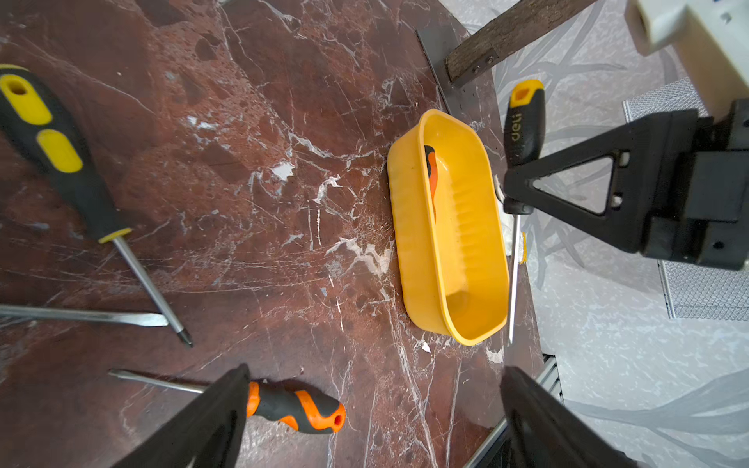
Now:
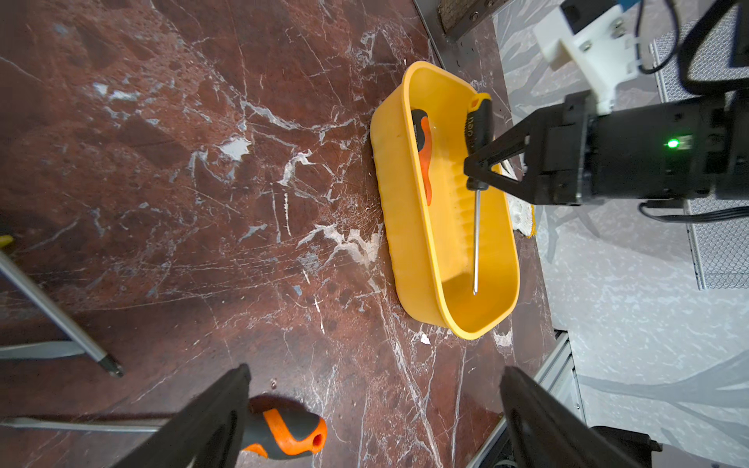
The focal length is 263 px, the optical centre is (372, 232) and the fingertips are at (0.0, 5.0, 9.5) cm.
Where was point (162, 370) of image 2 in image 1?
[219, 346]
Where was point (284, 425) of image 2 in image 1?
[312, 403]
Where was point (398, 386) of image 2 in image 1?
[402, 387]
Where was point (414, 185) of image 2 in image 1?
[424, 208]
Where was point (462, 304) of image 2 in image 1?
[461, 316]
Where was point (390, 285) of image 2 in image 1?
[398, 295]
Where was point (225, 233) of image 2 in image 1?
[272, 239]
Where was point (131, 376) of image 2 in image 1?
[198, 348]
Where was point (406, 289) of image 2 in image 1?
[412, 299]
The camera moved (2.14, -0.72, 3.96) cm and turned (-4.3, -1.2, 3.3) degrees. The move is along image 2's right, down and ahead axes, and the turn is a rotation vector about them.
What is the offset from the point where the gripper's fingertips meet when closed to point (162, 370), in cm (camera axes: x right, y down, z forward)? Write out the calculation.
Same point in image 1: (219, 346)
Lens distortion: small
With the camera's turn undone = (219, 346) rotated by (4.3, 1.2, -3.3) degrees = (237, 330)
Disparity in x = 237 − 162 = 75 px
Pixels from centre = 237 − 372 = -135 px
Depth = (focal length × move right − pixels from centre × move ahead) / disparity = (263 × 2.14 − (-135) × 3.96) / 75 = (562.82 − (-534.6)) / 75 = 1097.42 / 75 = 14.6 cm
Right of the camera ≈ -11.7 cm
Down from the camera ≈ 7.2 cm
From the fingertips = (right, down, depth) − fingertips = (-11.7, 7.2, 14.6) − (0.0, 5.0, 9.5) = (-11.7, 2.2, 5.1) cm
Would the fingertips close on that exact spot? no
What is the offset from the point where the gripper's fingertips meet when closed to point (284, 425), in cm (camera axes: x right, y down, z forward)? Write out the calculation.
Same point in image 1: (312, 403)
Lens distortion: small
With the camera's turn undone = (312, 403) rotated by (4.3, 1.2, -3.3) degrees = (329, 378)
Disparity in y = 378 − 425 = -47 px
Pixels from centre = 378 − 232 = 146 px
Depth = (focal length × move down − pixels from centre × move ahead) / disparity = (263 × (-0.72) − 146 × 3.96) / (-47) = (-189.36 − 578.16) / (-47) = -767.52 / (-47) = 16.3 cm
Right of the camera ≈ -5.5 cm
Down from the camera ≈ 11.2 cm
From the fingertips = (right, down, depth) − fingertips = (-5.5, 11.2, 16.3) − (0.0, 5.0, 9.5) = (-5.5, 6.2, 6.8) cm
Would the fingertips close on that exact spot? no
